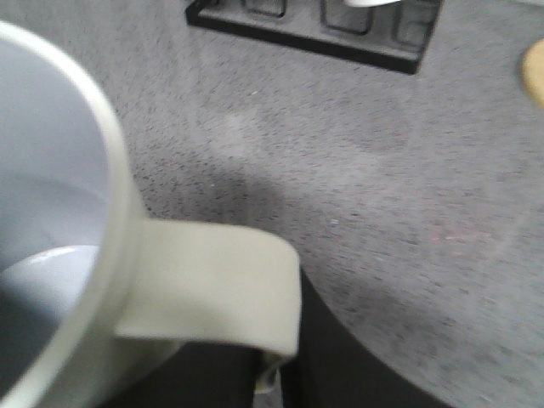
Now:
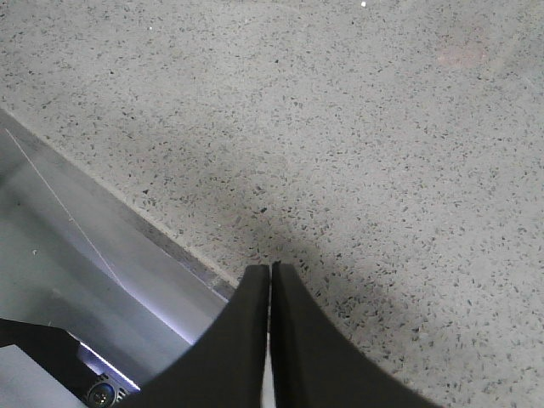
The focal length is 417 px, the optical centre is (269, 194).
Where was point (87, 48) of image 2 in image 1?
out of view
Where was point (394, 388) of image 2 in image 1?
on the gripper
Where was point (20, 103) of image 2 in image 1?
out of view
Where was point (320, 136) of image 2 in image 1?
out of view
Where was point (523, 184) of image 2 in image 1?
out of view
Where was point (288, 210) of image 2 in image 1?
out of view
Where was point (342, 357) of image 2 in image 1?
on the gripper
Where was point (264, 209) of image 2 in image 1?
out of view
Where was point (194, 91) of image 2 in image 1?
out of view
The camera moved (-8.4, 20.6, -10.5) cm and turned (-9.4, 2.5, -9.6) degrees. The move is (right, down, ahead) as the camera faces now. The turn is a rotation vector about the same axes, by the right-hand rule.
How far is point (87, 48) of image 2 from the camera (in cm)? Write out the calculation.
Match in image 1: out of view, so can't triangulate
Depth by eye ≈ 28.0 cm
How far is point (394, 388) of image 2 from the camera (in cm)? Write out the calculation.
Match in image 1: it moves with the camera, so can't triangulate
Depth by eye ≈ 6.1 cm
